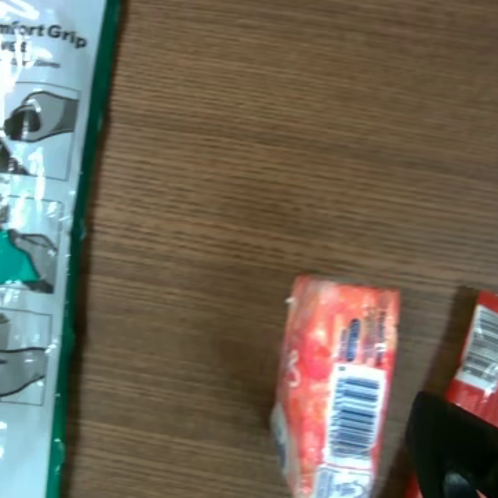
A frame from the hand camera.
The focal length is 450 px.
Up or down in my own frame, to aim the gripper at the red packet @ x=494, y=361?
down

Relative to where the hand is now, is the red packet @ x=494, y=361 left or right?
right

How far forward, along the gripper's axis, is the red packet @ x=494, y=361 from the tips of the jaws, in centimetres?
7.4

